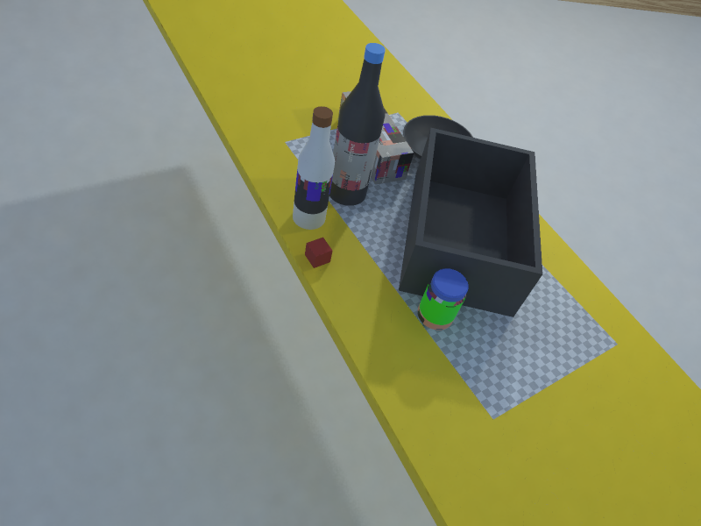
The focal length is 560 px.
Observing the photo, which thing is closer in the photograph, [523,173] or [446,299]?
[446,299]

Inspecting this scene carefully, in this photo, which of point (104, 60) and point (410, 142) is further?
point (104, 60)

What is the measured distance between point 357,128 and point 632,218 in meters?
1.574

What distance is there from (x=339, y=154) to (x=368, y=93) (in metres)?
0.128

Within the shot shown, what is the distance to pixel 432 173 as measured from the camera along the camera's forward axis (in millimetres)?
1111

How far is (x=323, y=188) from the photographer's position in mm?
931

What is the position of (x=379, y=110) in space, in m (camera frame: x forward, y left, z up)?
(0.911, -0.048, 0.249)

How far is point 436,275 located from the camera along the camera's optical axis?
854 mm

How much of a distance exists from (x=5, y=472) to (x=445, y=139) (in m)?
1.182

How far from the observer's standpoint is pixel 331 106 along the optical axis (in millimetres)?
1239

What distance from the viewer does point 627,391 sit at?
34.97 inches

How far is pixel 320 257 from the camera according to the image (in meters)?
0.932

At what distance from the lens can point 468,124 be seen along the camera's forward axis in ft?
7.591

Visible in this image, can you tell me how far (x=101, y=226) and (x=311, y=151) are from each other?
1.076 m

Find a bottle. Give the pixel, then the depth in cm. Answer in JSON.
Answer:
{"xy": [358, 132], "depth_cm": 92.2}

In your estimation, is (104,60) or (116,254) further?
(104,60)

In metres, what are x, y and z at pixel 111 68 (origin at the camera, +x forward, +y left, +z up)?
(2.188, 0.935, 0.760)

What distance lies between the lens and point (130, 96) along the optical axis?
2098mm
